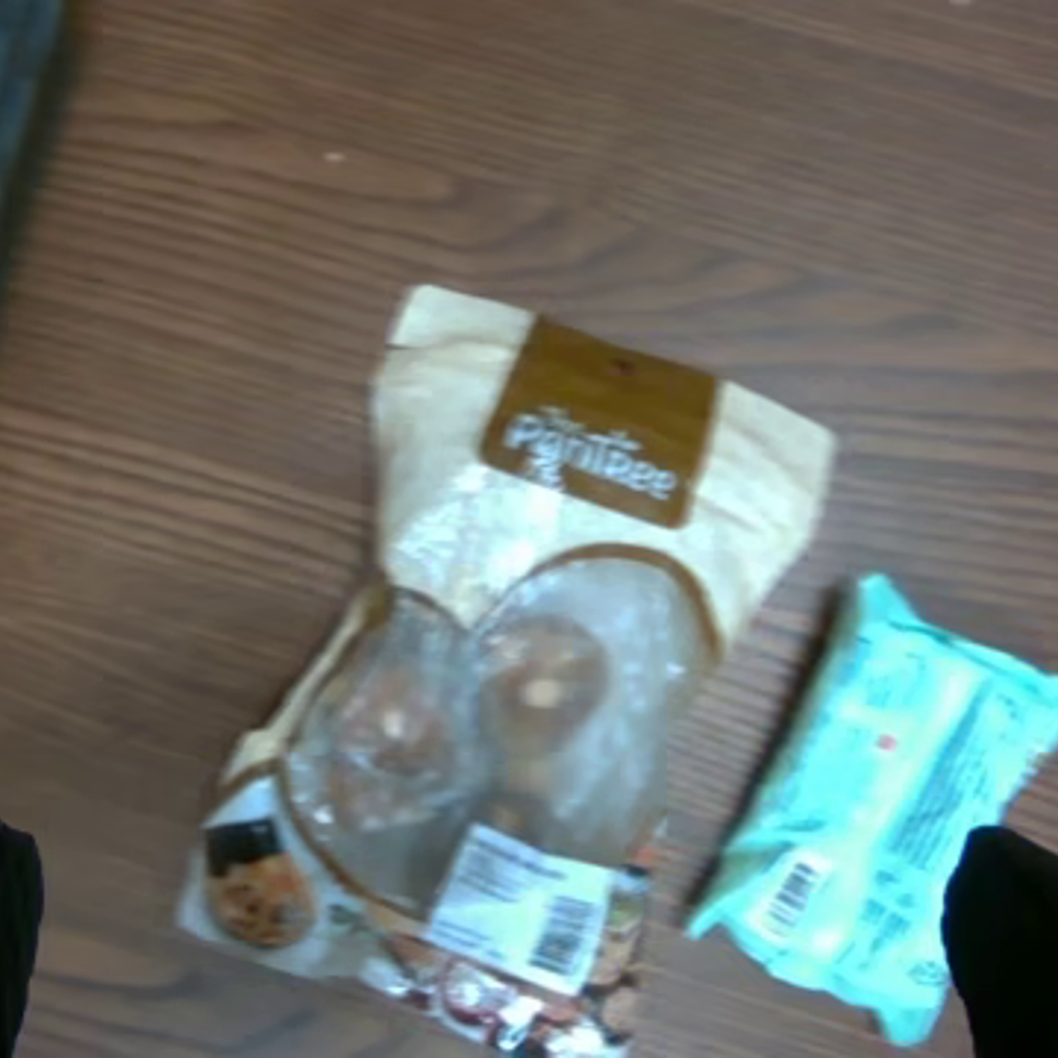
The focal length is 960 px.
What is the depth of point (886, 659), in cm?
29.4
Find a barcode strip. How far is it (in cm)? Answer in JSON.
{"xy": [568, 921], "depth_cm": 27.9}
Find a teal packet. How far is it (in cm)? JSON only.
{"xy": [933, 718], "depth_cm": 29.4}
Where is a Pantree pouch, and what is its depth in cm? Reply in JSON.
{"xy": [424, 850], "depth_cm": 28.4}
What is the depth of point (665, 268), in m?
0.339
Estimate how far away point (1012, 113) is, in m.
0.348
